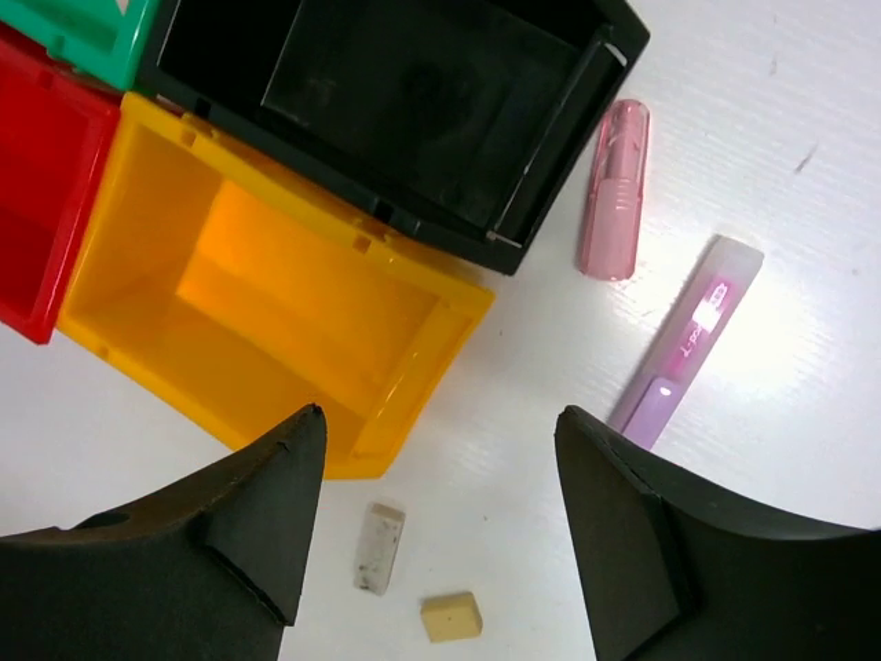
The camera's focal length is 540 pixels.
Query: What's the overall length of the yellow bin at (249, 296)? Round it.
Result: It's 17 centimeters long.
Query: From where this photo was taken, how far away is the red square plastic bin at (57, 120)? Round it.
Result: The red square plastic bin at (57, 120) sits about 32 centimeters away.
